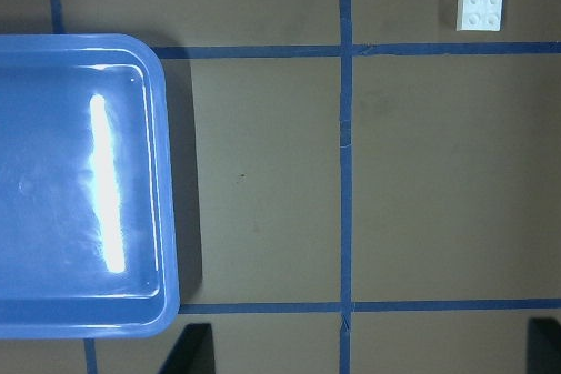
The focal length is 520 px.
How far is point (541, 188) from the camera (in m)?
0.470
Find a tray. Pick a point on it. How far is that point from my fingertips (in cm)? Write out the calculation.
Where the fingertips would meet: at (366, 332), depth ≈ 16.0 cm
Tray: at (71, 185), depth ≈ 46.1 cm
Ahead = object depth - fingertip depth = 46.1 - 16.0 = 30.1 cm
Right of the fingertips ≈ -24.1 cm
Down from the fingertips ≈ -2.3 cm
Straight-line distance = √(ahead² + right² + down²) = √(30.1² + (-24.1)² + (-2.3)²) = 38.6 cm
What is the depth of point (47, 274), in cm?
47.6
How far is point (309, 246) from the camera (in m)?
0.477
